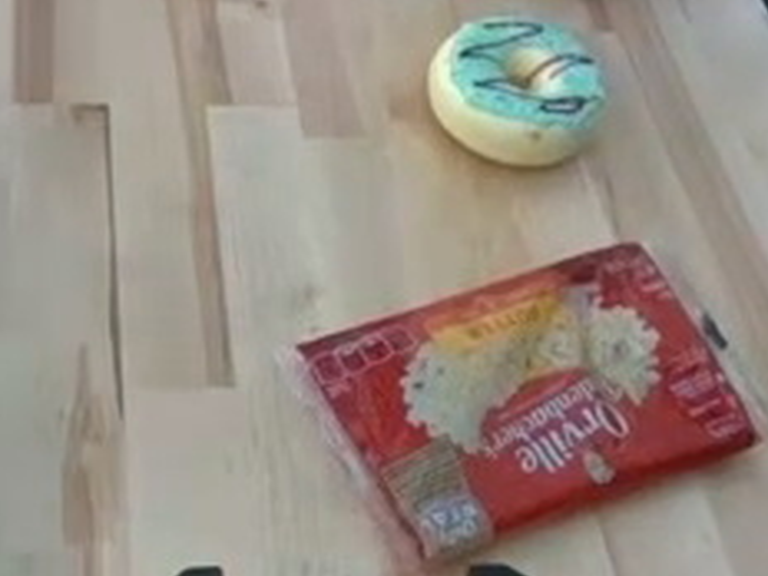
To grab the donut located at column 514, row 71, should the gripper move toward the left or right side of the image?
A: right B: left
Answer: A
Suppose the donut gets bumped leftward in the photo. Does that move it toward the centre?
A: no B: yes
Answer: B
